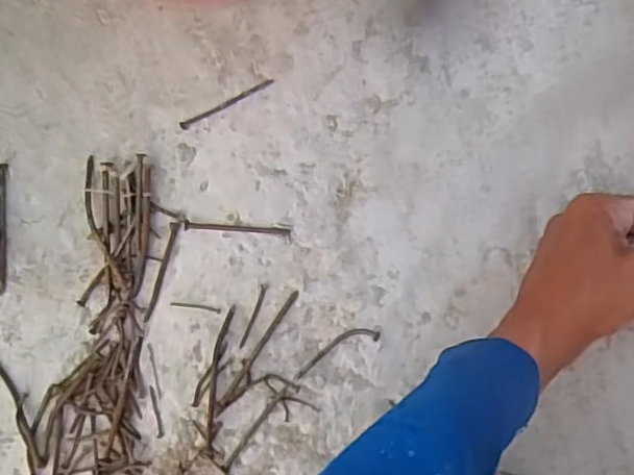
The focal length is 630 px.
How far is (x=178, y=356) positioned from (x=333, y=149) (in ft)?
0.606

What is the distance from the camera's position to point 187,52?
18.10 inches

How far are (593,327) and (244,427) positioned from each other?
24.2 centimetres

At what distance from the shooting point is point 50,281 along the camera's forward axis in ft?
1.528

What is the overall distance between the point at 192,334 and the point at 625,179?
1.047 ft

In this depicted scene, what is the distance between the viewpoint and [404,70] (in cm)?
45.1

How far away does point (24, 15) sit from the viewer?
1.537 feet

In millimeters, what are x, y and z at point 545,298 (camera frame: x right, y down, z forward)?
(125, 33, 347)

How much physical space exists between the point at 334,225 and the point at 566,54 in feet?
0.654

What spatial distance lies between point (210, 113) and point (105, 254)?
12.7 centimetres

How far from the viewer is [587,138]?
0.433 meters

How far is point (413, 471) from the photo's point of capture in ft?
0.969

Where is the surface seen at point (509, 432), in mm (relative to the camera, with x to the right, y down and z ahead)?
(100, 102, 329)

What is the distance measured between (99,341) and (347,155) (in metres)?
0.224

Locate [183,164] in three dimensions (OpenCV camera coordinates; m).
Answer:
(-0.097, -0.053, 0.460)

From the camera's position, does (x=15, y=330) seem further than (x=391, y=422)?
Yes

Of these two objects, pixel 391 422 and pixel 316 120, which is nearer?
pixel 391 422

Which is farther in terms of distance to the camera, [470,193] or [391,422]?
[470,193]

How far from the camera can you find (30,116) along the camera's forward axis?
0.469 m

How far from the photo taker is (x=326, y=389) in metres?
0.444

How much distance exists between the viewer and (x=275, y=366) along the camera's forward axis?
449 mm
